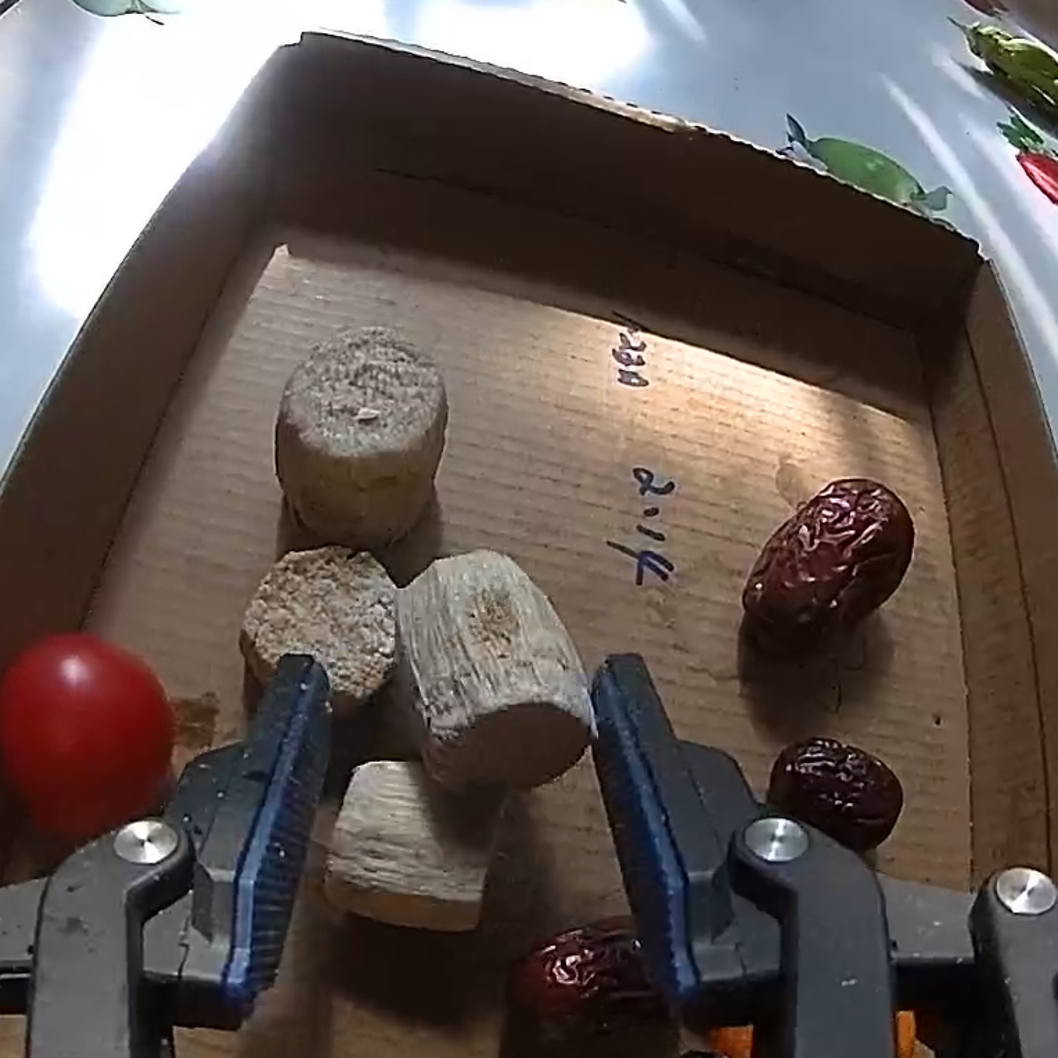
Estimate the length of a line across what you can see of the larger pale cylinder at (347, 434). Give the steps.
Actual size ~ 3.0 cm
Edge pixels: (274, 423), (444, 450)
Size in pixels = sqrt((444 - 274)**2 + (450 - 423)**2) = 172 px
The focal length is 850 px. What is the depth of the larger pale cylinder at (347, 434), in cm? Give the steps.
Depth = focal length * actual size / size in pixels = 850 * 3.0 / 172 = 14.8 cm
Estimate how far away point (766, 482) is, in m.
0.19
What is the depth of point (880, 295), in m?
0.22
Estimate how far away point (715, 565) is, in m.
0.18
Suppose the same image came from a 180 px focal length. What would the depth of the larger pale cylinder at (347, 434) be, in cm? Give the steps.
Depth = focal length * actual size / size in pixels = 180 * 3.0 / 172 = 3.1 cm
